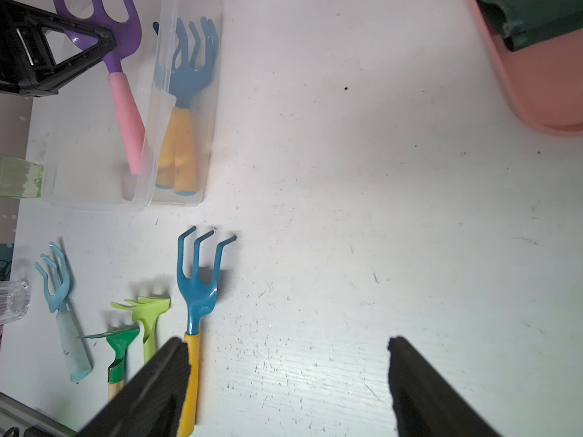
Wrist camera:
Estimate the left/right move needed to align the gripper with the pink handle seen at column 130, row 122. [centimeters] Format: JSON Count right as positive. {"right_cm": -15.6}
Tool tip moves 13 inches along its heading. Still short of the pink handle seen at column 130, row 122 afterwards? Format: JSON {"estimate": false}
